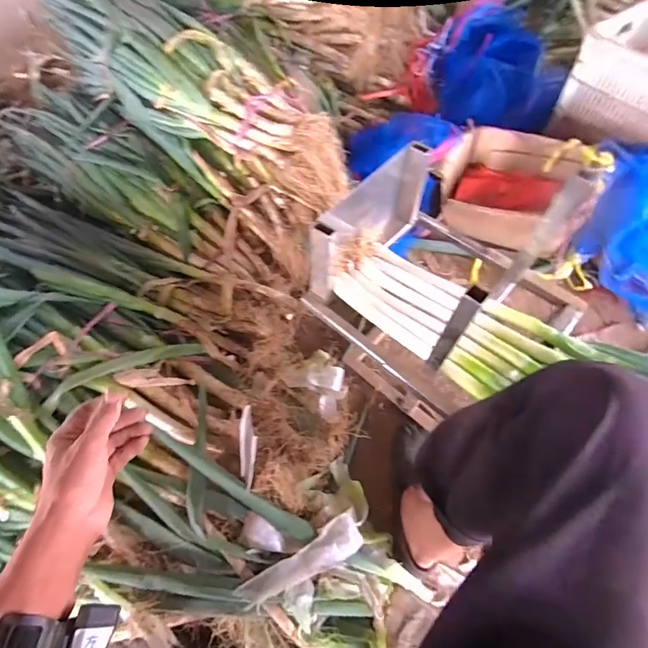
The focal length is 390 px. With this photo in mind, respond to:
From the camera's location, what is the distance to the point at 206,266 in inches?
39.16

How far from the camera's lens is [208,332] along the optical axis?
0.882 metres

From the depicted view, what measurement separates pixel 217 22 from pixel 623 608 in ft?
5.129

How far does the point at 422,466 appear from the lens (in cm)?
63.0

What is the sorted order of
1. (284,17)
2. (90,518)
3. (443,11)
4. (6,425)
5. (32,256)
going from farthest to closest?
(443,11), (284,17), (32,256), (6,425), (90,518)

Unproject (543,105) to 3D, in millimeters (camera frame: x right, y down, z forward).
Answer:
(711, -711, 1316)

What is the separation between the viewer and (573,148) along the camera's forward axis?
3.385 ft

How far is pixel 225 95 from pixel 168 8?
1.331 ft

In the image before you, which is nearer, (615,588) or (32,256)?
(615,588)

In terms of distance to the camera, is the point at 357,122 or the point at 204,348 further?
the point at 357,122

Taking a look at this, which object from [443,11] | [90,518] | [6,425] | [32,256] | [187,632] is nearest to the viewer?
[90,518]

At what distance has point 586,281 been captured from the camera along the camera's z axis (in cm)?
101.1

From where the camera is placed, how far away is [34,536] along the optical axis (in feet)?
1.051

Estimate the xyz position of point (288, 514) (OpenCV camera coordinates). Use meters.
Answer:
(-0.064, 0.331, 0.676)

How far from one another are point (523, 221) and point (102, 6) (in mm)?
1271

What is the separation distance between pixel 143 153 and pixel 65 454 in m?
1.021

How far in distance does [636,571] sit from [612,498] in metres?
0.055

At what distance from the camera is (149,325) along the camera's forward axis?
88.8cm

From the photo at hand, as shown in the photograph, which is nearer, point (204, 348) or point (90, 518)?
point (90, 518)

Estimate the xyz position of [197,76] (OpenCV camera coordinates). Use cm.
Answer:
(-32.7, -63.8, 99.4)

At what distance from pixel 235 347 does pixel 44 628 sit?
61.9cm

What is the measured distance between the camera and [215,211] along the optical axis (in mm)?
1058

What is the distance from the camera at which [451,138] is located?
104.1 cm
